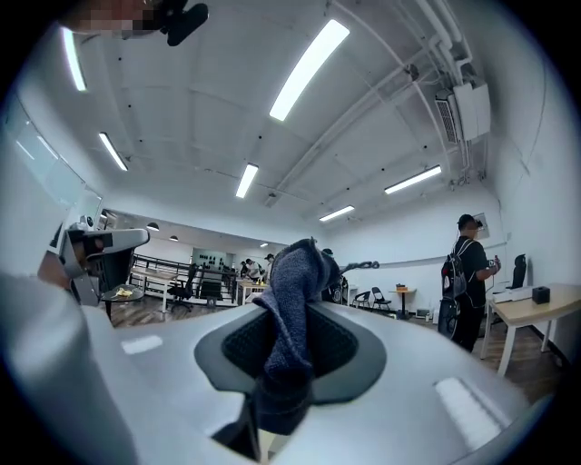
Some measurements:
### Does the gap between the lens and the surface at x=163, y=211 exceed 7 m?
A. Yes
B. No
B.

### i need the depth for the surface at x=224, y=192
A. 2.36 m
B. 4.05 m
C. 0.81 m
D. 1.38 m
B.

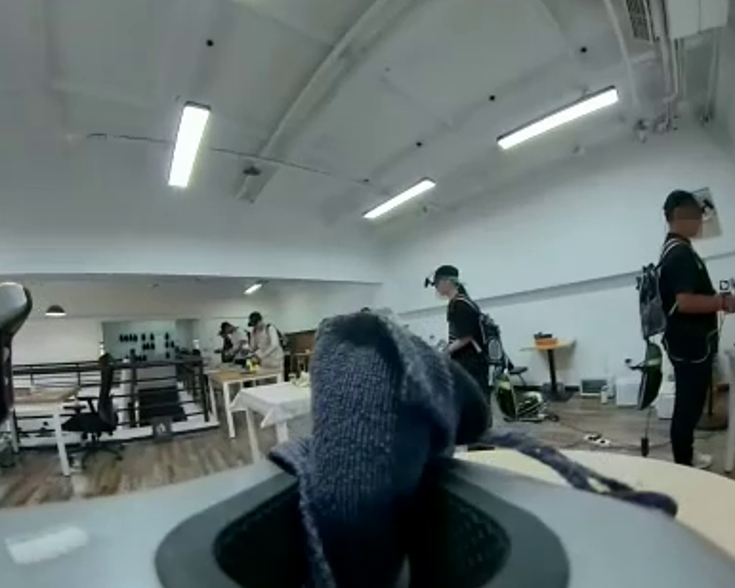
### Does the gap between the lens and the surface at x=132, y=258 exceed 1.5 m?
A. No
B. Yes
B.

### i need the depth for the surface at x=399, y=52
A. 2.13 m
B. 3.35 m
A.

